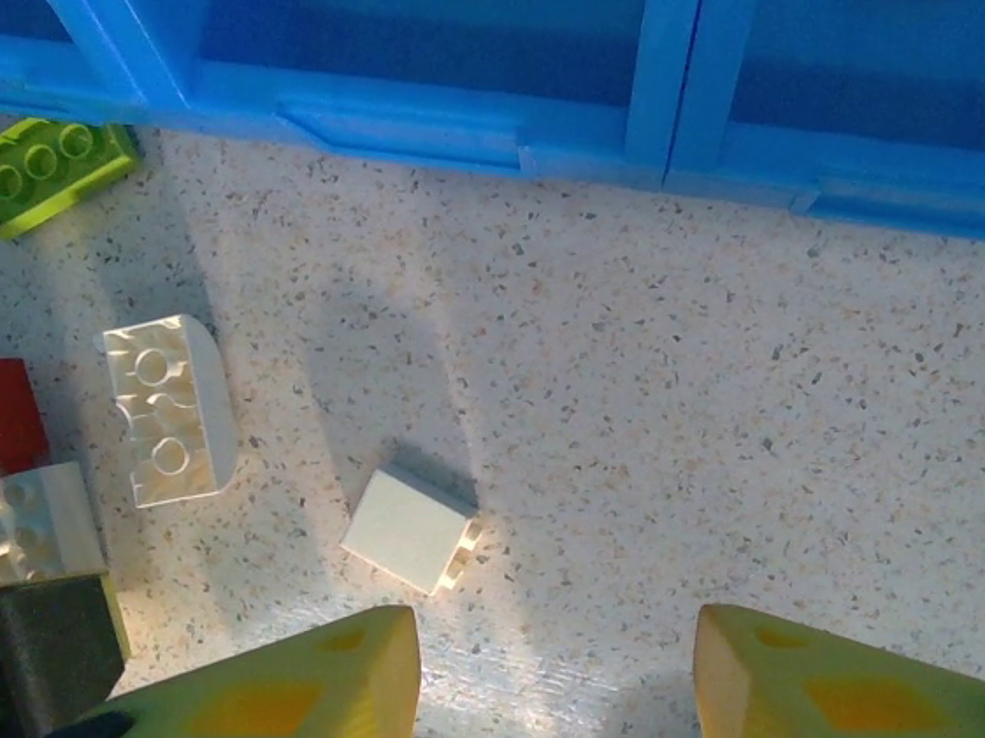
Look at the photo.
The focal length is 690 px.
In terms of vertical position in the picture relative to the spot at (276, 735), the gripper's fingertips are further up.
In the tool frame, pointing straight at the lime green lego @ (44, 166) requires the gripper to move up.
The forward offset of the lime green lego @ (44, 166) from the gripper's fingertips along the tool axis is 19.6 cm.
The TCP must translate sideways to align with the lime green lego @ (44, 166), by 19.0 cm to the left.
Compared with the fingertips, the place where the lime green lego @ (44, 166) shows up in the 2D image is higher.
